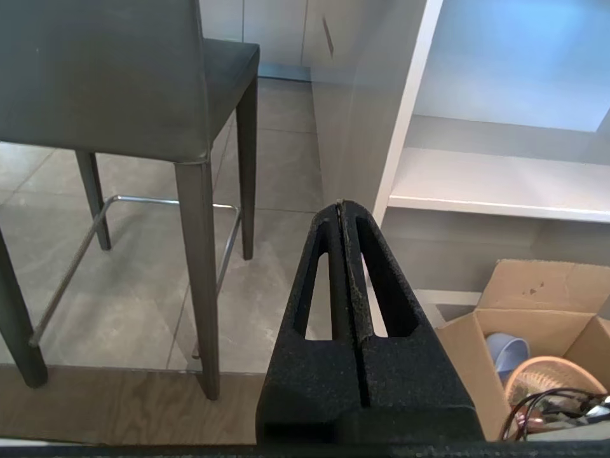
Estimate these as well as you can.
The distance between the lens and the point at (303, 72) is 238.2 cm.
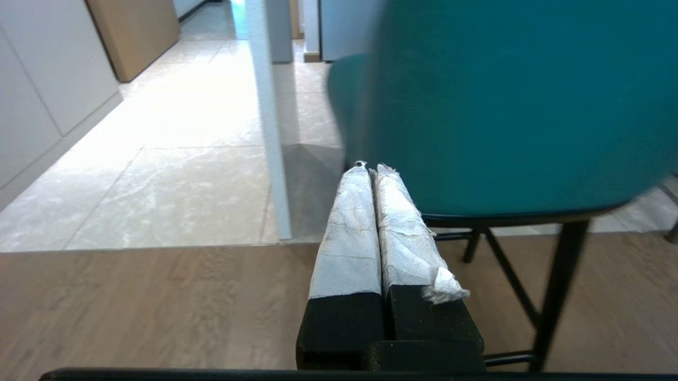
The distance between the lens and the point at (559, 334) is 88.6 cm.
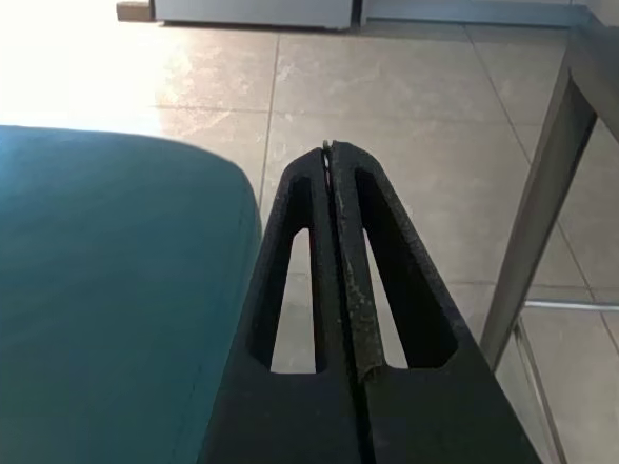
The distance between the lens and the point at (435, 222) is 142.4 cm.
